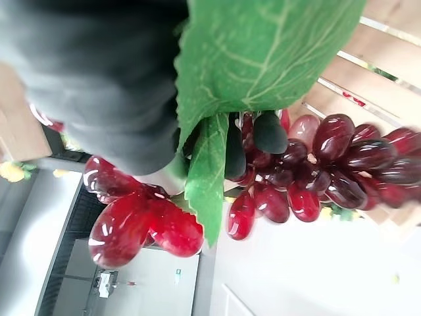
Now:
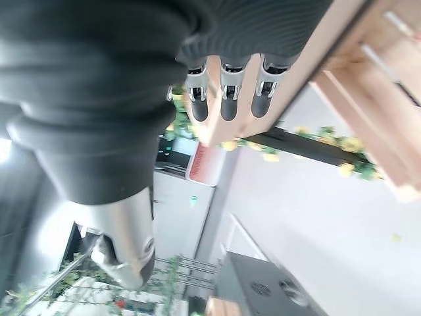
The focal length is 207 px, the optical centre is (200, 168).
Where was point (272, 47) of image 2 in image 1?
moved
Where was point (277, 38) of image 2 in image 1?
moved
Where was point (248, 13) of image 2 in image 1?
moved
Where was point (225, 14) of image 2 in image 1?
moved
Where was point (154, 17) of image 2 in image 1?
on the gripper
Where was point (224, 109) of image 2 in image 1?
moved
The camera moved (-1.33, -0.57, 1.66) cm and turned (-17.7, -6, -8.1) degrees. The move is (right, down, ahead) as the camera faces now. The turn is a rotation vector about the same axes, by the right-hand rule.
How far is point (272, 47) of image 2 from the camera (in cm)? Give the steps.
Same point in image 1: it moved, so can't triangulate
Estimated depth: about 8.5 cm
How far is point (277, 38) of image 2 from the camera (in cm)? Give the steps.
Same point in image 1: it moved, so can't triangulate
Estimated depth: about 8.0 cm
